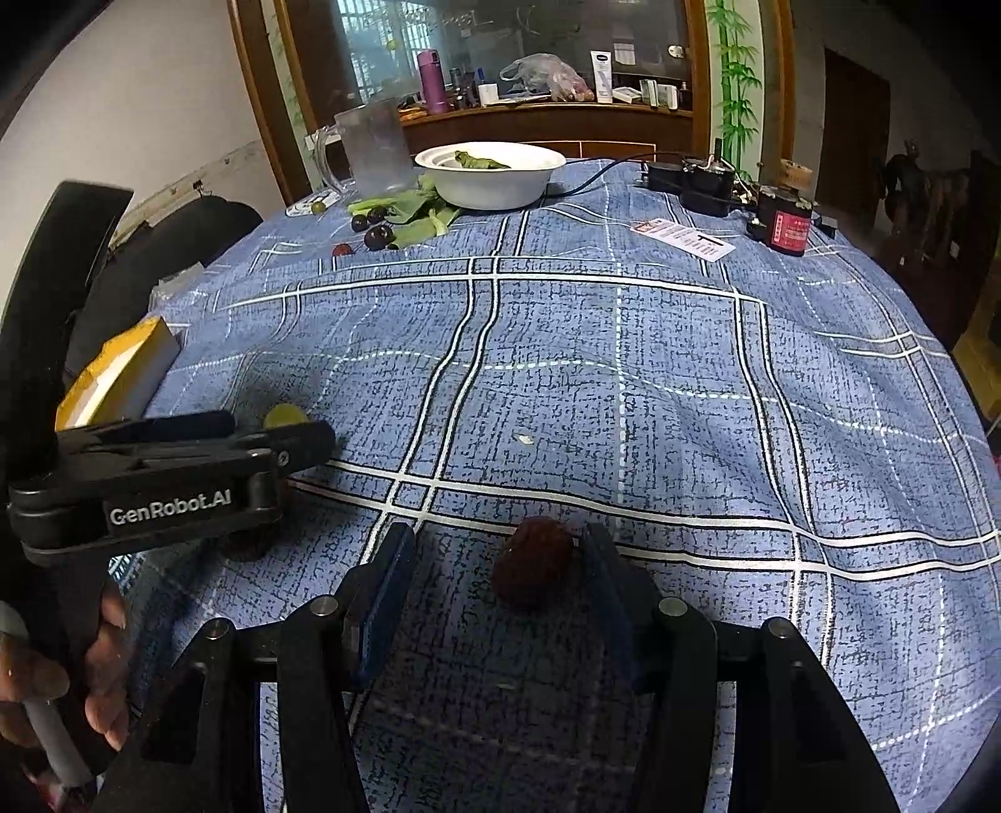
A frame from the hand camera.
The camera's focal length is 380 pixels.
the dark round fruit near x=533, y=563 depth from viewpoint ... 110 millimeters
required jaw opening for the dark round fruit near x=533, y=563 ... 21 millimeters
